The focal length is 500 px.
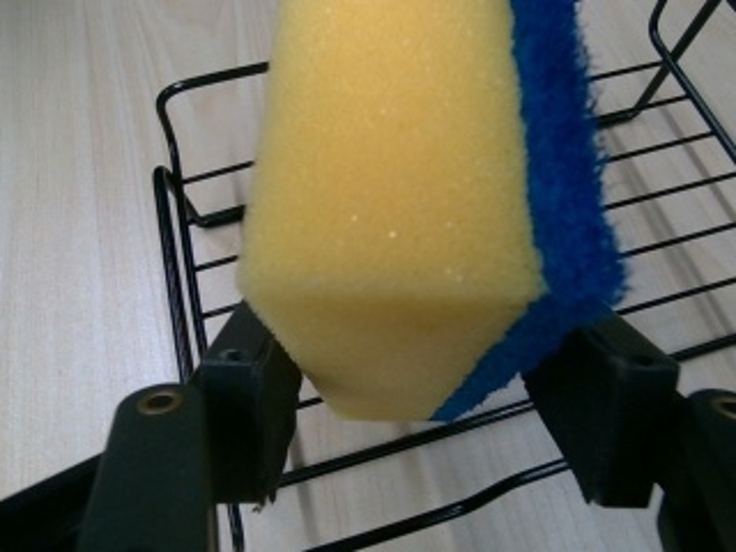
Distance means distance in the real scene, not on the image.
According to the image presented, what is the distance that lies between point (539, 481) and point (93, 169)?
224 mm

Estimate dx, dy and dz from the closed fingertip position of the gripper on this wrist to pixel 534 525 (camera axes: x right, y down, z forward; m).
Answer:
(0.047, 0.076, 0.053)

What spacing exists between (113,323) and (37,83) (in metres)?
0.14

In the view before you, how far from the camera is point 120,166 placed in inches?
8.79

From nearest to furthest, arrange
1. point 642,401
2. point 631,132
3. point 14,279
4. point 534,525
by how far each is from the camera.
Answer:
point 642,401 < point 534,525 < point 14,279 < point 631,132

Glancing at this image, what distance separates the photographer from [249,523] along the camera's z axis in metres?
0.17

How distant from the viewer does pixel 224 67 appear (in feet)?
0.80

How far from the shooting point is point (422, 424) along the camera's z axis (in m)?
0.18

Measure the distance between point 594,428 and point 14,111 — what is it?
28.0cm

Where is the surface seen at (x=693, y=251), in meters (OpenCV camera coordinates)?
(0.133, -0.010, 0.204)

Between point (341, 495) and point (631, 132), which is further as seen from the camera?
point (631, 132)

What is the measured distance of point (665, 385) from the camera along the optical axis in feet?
0.23

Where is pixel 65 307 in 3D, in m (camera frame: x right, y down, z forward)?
(-0.120, 0.012, 0.197)

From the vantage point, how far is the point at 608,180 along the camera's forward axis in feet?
0.71

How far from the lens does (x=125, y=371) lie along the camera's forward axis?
187 mm

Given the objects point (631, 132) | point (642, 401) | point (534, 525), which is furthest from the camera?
point (631, 132)

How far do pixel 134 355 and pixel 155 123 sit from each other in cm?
11.1

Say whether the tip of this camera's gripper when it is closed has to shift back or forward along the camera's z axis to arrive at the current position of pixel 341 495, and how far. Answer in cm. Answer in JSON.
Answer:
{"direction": "forward", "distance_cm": 5.7}

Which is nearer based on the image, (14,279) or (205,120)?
(14,279)

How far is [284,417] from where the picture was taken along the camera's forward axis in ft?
0.28

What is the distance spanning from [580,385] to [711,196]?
7.14 inches

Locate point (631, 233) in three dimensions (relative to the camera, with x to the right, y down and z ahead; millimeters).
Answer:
(109, -18, 207)

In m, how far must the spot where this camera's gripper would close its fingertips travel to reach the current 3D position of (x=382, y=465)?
0.09

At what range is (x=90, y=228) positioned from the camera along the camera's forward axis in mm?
211

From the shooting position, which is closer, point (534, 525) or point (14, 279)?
point (534, 525)

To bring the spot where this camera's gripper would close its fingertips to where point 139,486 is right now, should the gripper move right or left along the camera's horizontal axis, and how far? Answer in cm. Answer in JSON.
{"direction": "left", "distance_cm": 3.3}

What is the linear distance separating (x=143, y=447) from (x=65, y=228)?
187mm
